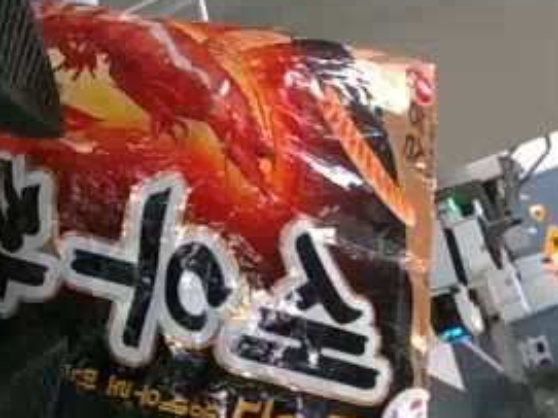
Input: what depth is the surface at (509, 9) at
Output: About 1.47 m.
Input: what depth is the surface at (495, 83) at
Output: About 1.68 m.
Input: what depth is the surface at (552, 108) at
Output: About 1.82 m.
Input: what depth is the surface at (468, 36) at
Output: About 1.51 m.
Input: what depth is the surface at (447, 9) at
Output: About 1.44 m.
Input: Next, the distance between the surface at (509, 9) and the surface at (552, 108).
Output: About 0.43 m.
